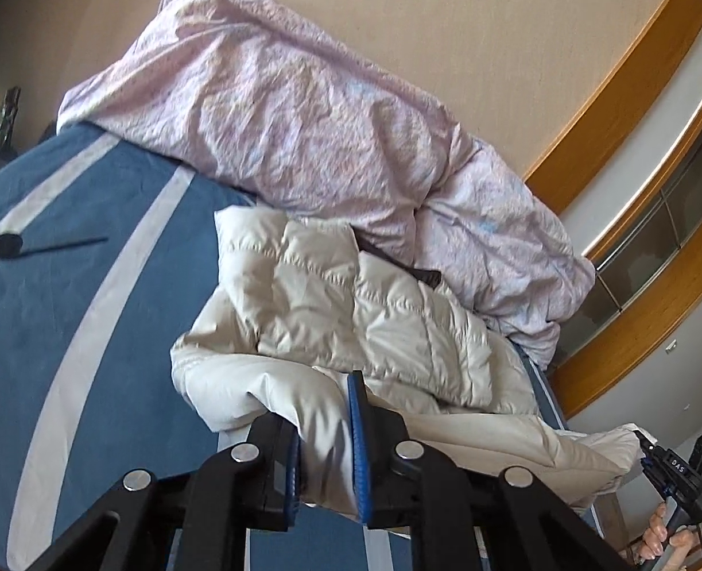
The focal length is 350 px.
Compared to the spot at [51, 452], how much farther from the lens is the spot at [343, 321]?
It's 21.2 cm farther away.
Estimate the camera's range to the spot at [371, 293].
Around 38.4 cm.
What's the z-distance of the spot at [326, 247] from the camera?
38.7 cm from the camera.
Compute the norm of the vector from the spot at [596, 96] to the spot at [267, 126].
Just about 74.3 cm.
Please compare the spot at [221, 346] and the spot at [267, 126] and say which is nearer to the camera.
That's the spot at [221, 346].
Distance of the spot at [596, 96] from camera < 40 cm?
no
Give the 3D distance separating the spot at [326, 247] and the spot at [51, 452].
About 32.6 cm.
